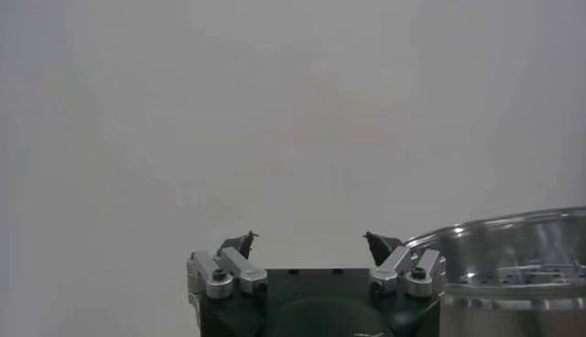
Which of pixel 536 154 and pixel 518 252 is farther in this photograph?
pixel 536 154

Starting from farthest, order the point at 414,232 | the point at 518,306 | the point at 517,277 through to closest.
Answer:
the point at 414,232 → the point at 517,277 → the point at 518,306

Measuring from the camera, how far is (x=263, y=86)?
53.2 centimetres

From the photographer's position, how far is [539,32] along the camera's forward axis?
60.0 centimetres

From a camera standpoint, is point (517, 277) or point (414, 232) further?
point (414, 232)

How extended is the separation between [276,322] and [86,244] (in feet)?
1.647

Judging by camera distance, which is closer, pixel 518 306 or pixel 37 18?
pixel 518 306

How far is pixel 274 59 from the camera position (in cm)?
53.3

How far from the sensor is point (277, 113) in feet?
1.766

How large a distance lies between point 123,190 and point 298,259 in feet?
1.070

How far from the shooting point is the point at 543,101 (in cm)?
61.8

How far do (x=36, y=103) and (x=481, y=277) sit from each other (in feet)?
2.398

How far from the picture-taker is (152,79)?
1.658 feet

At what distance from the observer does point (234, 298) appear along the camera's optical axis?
5.98 inches

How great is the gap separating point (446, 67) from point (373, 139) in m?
0.202

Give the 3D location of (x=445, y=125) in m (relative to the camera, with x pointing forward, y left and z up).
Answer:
(0.584, -0.296, 0.094)

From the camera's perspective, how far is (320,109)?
1.800ft

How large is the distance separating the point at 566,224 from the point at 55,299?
77.9 centimetres

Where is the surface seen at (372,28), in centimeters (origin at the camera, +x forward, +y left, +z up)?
(55.4, -14.6, 26.6)

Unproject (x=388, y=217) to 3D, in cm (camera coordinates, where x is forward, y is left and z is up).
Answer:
(58.2, -18.4, -8.5)

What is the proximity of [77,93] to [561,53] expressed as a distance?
0.916 metres

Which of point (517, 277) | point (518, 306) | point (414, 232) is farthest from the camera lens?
point (414, 232)

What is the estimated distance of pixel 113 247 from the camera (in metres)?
0.507
